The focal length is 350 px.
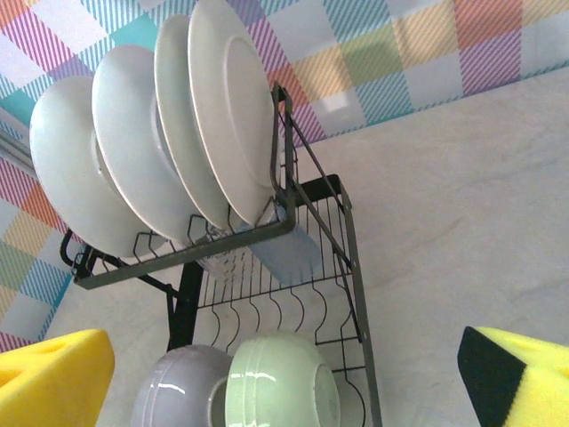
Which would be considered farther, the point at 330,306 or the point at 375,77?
the point at 375,77

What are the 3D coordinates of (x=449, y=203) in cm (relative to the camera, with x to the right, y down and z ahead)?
(24.7, -1.7, 50.8)

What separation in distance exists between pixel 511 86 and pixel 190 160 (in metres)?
0.573

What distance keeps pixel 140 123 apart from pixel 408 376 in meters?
0.396

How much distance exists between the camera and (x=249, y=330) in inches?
20.25

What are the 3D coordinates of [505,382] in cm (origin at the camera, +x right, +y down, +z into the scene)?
(4.9, 3.7, 7.6)

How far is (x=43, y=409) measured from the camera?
68 mm

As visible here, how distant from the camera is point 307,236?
509 millimetres

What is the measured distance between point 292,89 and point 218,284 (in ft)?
1.241

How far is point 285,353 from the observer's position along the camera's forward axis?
1.108ft

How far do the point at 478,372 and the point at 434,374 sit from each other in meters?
0.367

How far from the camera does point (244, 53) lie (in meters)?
0.303

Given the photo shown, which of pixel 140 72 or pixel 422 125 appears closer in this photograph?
pixel 140 72

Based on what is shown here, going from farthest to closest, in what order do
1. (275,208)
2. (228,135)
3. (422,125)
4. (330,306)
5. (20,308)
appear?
1. (20,308)
2. (422,125)
3. (330,306)
4. (275,208)
5. (228,135)

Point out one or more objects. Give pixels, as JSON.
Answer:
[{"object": "bluish glass tumbler", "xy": [289, 245]}]

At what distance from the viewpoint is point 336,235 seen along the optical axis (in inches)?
22.25

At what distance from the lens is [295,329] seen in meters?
0.483

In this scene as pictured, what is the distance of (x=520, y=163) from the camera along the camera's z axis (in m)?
0.491
